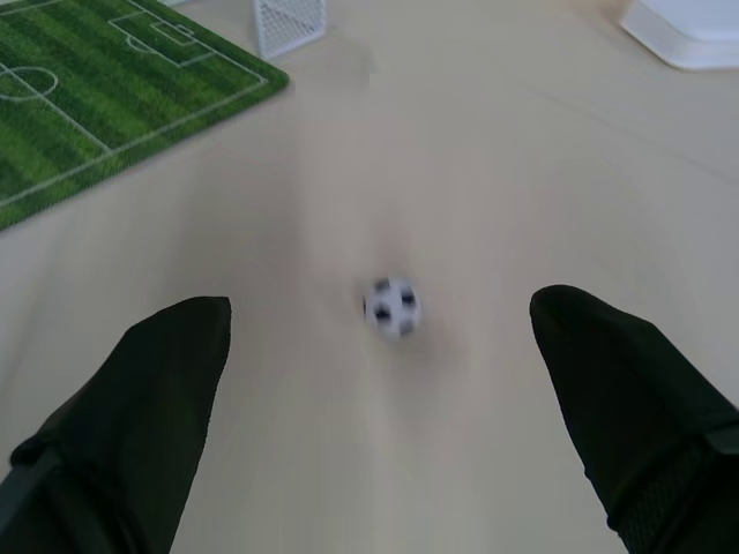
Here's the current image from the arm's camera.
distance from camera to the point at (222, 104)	275 mm
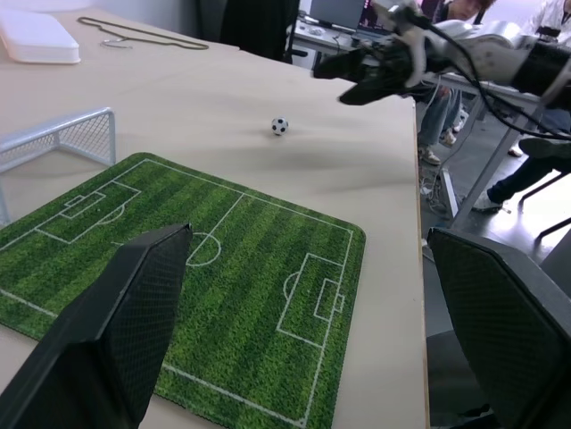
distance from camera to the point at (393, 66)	381 mm
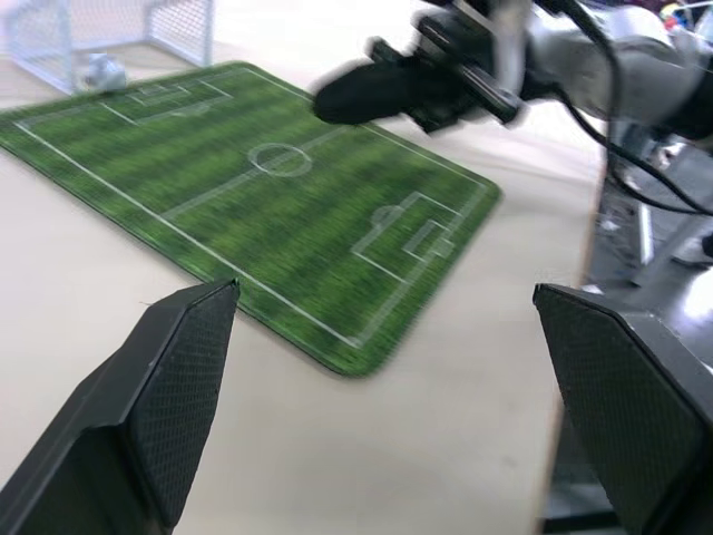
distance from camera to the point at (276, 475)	127 mm
